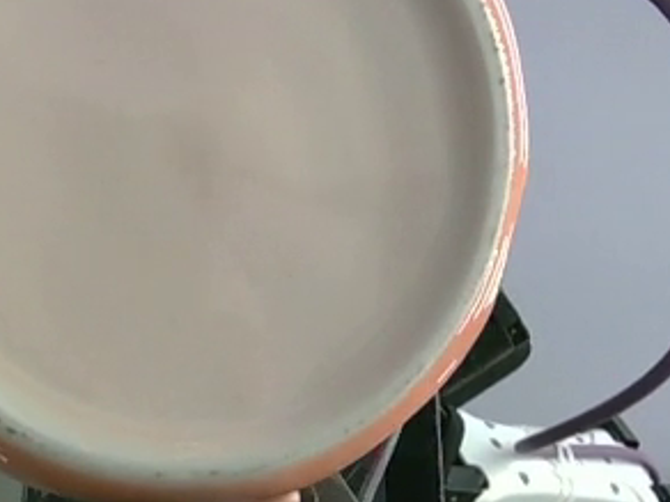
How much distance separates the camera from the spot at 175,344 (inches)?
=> 3.4 inches
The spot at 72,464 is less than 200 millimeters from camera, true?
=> Yep
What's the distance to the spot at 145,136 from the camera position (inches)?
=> 3.3 inches
